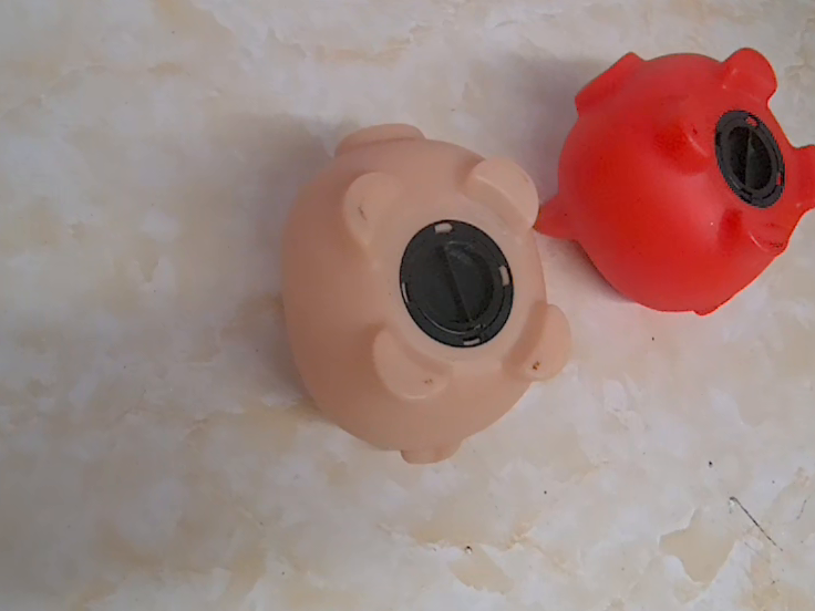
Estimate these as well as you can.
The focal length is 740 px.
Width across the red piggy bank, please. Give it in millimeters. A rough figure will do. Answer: 115
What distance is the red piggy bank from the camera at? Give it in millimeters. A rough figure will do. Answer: 320
